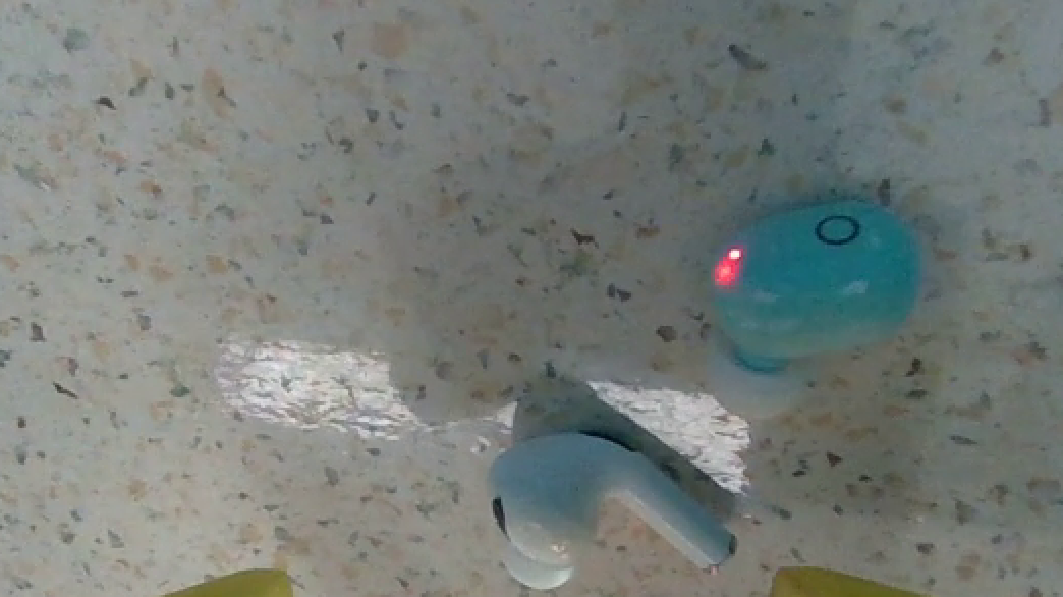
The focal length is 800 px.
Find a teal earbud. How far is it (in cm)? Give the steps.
Position in the image: (815, 282)
Opposite edges: (728, 340), (906, 226)
Size in the image = sqrt((906 - 728)**2 + (340 - 226)**2) = 211 px
Physical size ~ 2.1 cm
Depth = focal length * physical size / size in the image = 800 * 2.1 / 211 = 8.0 cm
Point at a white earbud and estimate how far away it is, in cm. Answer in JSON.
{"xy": [567, 500], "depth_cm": 9.7}
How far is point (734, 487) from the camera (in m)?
0.105
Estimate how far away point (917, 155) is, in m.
0.085
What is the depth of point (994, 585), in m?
0.103
